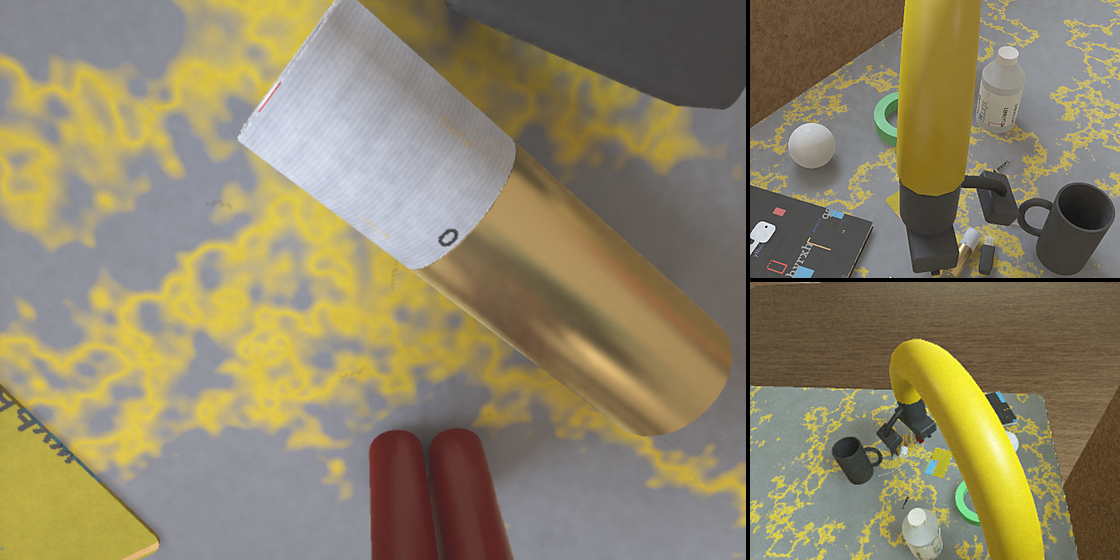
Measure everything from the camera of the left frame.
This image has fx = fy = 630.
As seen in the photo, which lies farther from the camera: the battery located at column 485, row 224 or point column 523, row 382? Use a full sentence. Of the battery located at column 485, row 224 and point column 523, row 382, the more distant from the viewpoint is point column 523, row 382.
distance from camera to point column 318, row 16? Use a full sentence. As far as I can tell, point column 318, row 16 is 81 millimetres from the camera.
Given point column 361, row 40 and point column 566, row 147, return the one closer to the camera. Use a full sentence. Depth-wise, of point column 361, row 40 and point column 566, row 147, the nearer is point column 361, row 40.
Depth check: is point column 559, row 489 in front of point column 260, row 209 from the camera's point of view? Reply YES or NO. NO
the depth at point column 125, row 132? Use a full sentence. The camera sees point column 125, row 132 at a depth of 86 millimetres.
